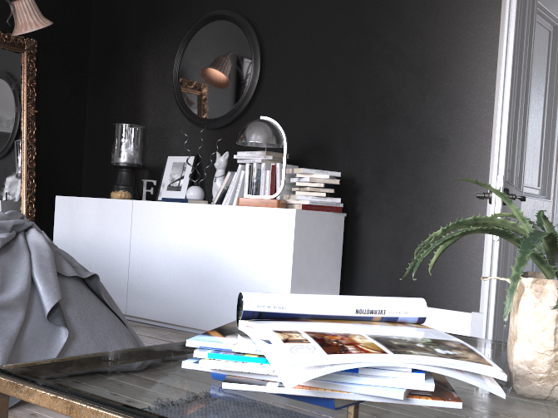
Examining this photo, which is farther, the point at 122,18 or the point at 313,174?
the point at 122,18

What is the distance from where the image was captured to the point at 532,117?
4585 millimetres

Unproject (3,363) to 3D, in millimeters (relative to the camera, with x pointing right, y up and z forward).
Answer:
(-1088, -611, 2895)

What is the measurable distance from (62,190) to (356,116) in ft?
9.74

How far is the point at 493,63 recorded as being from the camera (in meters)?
4.44

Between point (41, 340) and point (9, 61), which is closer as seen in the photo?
point (41, 340)

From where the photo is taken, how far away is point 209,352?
1.02 metres

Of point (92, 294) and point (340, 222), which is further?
point (340, 222)

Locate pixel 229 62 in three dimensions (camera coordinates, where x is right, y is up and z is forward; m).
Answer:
(-0.38, 1.12, 5.69)

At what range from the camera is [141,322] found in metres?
5.33

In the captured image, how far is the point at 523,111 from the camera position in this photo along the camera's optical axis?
4.12m

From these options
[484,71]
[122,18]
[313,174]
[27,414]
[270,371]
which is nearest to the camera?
[270,371]

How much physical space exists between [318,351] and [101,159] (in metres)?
5.94

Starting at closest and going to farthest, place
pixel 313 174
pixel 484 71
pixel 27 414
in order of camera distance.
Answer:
pixel 27 414, pixel 484 71, pixel 313 174

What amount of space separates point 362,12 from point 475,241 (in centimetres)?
173

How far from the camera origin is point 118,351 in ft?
4.37

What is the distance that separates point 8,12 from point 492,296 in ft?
15.4

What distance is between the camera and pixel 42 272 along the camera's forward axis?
127 inches

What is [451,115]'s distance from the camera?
15.1ft

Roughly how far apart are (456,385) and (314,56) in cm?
424

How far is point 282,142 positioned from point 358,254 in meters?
0.92

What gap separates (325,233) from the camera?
4734 mm

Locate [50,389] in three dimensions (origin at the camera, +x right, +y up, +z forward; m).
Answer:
(-0.33, -0.26, 1.05)
